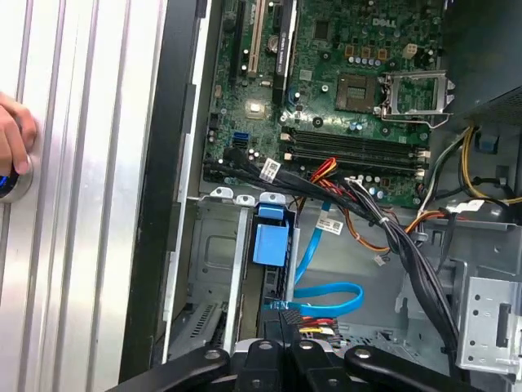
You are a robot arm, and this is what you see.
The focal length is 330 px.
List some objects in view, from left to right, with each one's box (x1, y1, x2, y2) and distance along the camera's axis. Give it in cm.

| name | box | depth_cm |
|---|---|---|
| silver metal bracket | [168, 301, 223, 360] | 27.9 |
| green motherboard | [206, 0, 442, 207] | 36.2 |
| black cable bundle | [206, 149, 469, 382] | 25.0 |
| silver metal bracket | [222, 207, 249, 354] | 21.9 |
| black RAM slot | [228, 0, 246, 87] | 35.9 |
| silver metal bracket | [374, 70, 455, 129] | 35.6 |
| silver metal bracket | [457, 277, 522, 381] | 21.0 |

